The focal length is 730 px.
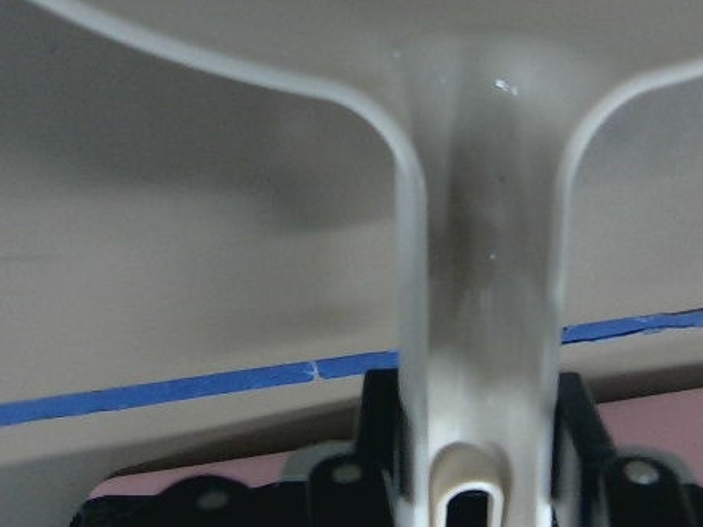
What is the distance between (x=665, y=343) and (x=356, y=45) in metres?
0.162

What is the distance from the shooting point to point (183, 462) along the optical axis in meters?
0.244

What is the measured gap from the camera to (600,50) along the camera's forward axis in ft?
0.439

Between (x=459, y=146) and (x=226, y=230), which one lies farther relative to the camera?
(x=226, y=230)

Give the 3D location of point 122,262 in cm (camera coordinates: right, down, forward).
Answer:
(-6.0, 0.0, 20.0)

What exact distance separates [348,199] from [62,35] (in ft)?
0.255

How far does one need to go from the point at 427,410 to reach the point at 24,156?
113 millimetres

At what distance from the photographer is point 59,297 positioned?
0.204 metres

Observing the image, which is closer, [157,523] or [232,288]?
[157,523]

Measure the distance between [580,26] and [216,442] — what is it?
0.169m

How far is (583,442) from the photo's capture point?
12.2 centimetres

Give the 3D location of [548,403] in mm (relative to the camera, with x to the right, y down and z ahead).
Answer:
(38, 27, 140)

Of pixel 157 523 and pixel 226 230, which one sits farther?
pixel 226 230

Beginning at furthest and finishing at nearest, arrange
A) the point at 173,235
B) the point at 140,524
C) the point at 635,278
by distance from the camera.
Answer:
the point at 635,278 → the point at 173,235 → the point at 140,524

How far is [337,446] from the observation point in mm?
118

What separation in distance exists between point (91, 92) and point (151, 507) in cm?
10.7

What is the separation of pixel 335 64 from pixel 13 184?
3.78 inches

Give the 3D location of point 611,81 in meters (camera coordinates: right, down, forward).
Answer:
(0.047, -0.033, 0.129)

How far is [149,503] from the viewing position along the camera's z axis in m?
0.103

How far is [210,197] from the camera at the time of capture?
0.193 meters

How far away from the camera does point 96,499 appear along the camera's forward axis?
24.1cm

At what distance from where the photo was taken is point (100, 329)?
21.1cm

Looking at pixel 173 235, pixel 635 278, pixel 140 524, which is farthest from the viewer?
pixel 635 278
